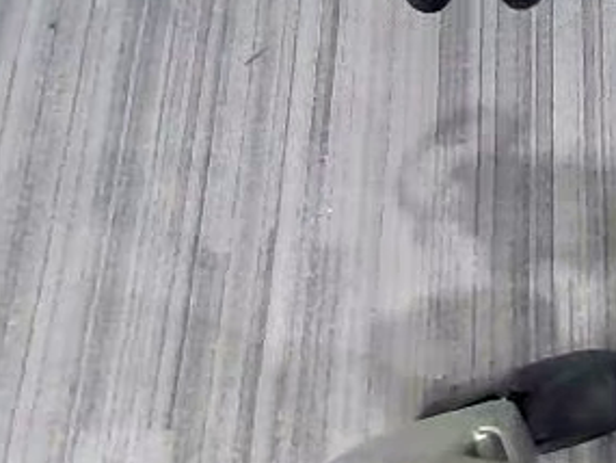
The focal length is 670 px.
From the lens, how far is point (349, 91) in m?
0.665

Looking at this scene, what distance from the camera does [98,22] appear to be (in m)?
0.751

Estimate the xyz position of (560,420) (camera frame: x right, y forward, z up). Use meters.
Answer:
(0.205, 0.536, -0.156)

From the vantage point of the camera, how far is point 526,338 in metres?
0.574

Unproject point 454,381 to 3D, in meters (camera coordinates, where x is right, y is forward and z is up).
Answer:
(0.127, 0.583, -0.130)

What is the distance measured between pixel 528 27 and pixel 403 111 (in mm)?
153

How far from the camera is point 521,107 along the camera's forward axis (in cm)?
61.5

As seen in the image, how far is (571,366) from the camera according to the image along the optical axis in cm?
54.9

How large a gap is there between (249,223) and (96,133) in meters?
0.185

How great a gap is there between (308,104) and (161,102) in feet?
0.483

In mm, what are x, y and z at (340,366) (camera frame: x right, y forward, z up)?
(30, 612, -117)

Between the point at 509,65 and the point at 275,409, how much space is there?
1.255 feet

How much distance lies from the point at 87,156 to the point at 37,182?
0.052 meters

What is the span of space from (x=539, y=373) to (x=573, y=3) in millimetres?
363

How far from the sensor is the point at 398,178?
24.96 inches

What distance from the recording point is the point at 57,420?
0.671m

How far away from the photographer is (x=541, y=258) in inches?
22.96

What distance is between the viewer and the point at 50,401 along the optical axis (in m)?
0.677
